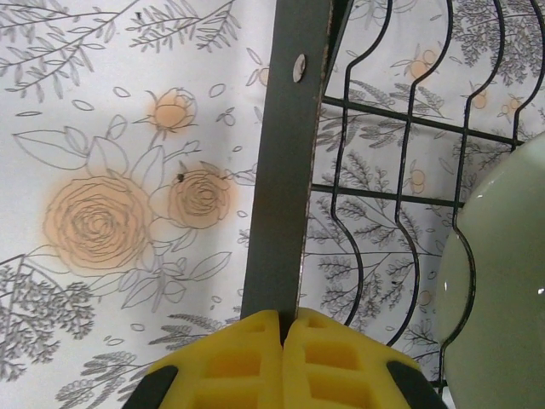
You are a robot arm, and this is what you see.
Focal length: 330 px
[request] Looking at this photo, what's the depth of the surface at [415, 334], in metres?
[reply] around 0.189 metres
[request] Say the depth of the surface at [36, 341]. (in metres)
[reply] around 0.128 metres
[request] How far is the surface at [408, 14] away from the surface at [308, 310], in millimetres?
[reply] around 175 millimetres
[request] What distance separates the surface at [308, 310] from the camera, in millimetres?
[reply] around 89 millimetres
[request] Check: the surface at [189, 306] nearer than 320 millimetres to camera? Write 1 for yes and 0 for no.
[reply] 1
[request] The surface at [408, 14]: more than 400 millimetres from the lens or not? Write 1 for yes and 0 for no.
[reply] 0
